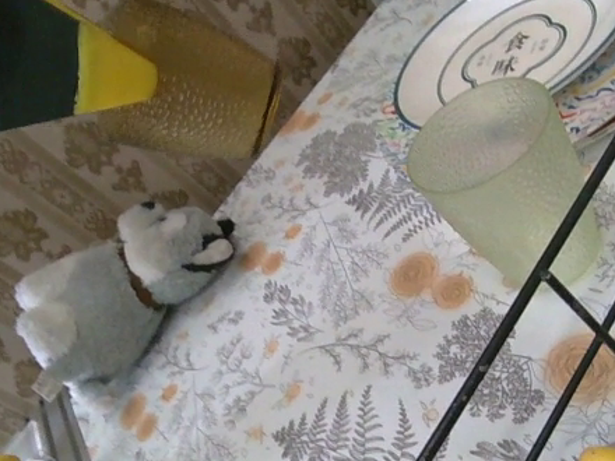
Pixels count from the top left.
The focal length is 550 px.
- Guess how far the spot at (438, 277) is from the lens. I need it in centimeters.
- From the viewpoint of this photo, the spot at (438, 277) is 40.0 centimeters away.
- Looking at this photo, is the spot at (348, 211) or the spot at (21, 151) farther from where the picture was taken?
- Given the spot at (348, 211) and the spot at (21, 151), the farther one from the lens is the spot at (21, 151).
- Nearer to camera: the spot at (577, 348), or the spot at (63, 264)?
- The nearer to the camera, of the spot at (577, 348) and the spot at (63, 264), is the spot at (577, 348).
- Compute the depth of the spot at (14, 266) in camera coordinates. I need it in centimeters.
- From the viewpoint of this photo, the spot at (14, 266) is 66.7 centimeters away.
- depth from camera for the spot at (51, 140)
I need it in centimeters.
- In this image, the depth of the spot at (51, 140) is roughly 66.1 centimeters.
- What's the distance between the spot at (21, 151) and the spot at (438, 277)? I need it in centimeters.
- The 3D distance between the spot at (21, 151) and the spot at (438, 277) comes to 51.8 centimeters.
